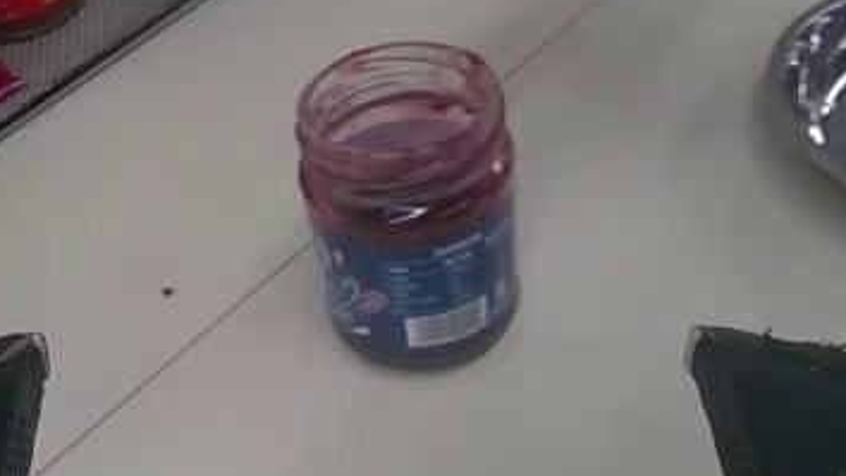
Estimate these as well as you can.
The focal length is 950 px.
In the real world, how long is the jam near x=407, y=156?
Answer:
roughly 8.8 centimeters
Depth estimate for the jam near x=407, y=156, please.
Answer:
roughly 22.8 centimeters
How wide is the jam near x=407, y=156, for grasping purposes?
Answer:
roughly 5.2 centimeters
